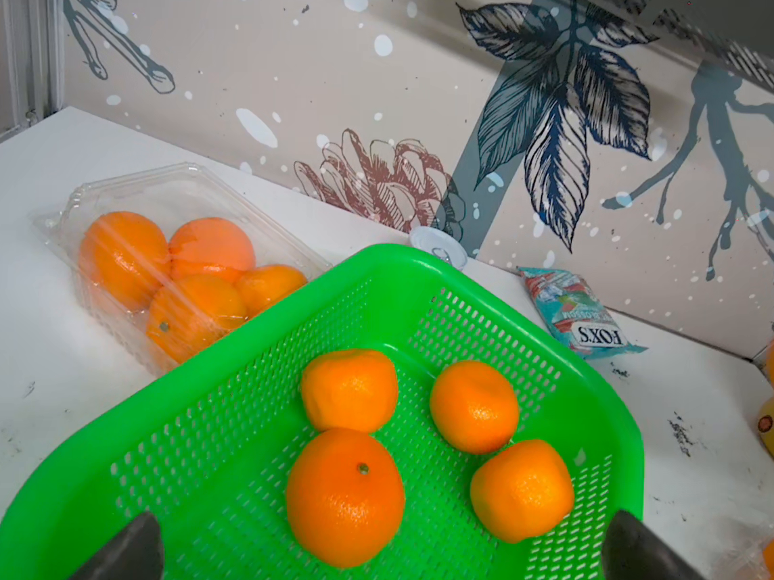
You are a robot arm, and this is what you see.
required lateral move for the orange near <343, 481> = left
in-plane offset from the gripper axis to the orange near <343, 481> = left by 0.021 metres, then down by 0.140 metres
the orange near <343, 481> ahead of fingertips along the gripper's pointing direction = 0.130 metres
